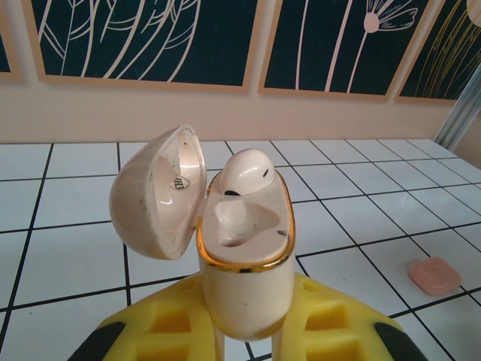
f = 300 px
Q: Depth reading at the cream earbud at (248, 172) (centimeters)? No need to be exact. Format: JSON
A: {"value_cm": 8}
Q: I'm wondering whether the cream earbud at (248, 172) is less wide than 3 centimeters. Format: JSON
A: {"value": true}
Q: distance from the cream earbud at (248, 172) to the cream charging case at (246, 232) (centimeters)? No need to be exact. Format: JSON
A: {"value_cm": 2}
